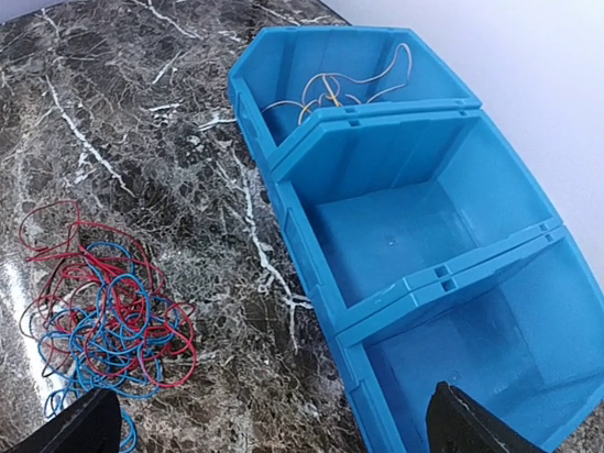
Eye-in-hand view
Operator: Depth of the spot at (446, 391) from the viewer?
Robot: 91 millimetres
Operator: The spot at (383, 181) and the spot at (294, 181): which one is nearer to the camera?
Robot: the spot at (294, 181)
Operator: Estimate, in the real 3D scene, the distance from the spot at (122, 222) to the spot at (273, 404).
Robot: 219 millimetres
Operator: I need to know which of the spot at (122, 222) and the spot at (273, 404) is farther from the camera.
Robot: the spot at (122, 222)
Operator: Checking: how far is the spot at (289, 332) from my camera right now?
Robot: 319 millimetres
Operator: Estimate the distance from the camera to the spot at (311, 305).
Robot: 310 millimetres
Operator: In the actual world, the spot at (289, 332) is how far from the spot at (294, 181)?
Robot: 133 millimetres
